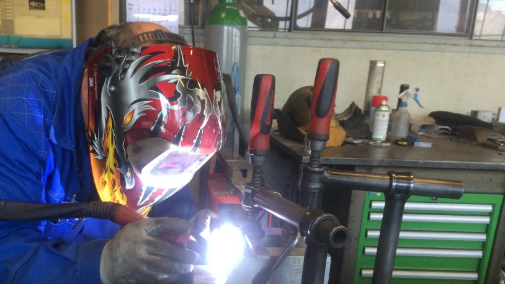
**Question:** closer to camera: the welding helmet or the spray bottle at pixel (402, 115)?
**Answer:** It looks like the welding helmet is nearer.

**Question:** distance camera the welding glove at pixel (146, 253)
**Answer:** The depth is 4.2 ft.

**Question:** Farther one, pixel (205, 139) or pixel (455, 5)?
**Answer:** Probably pixel (455, 5).

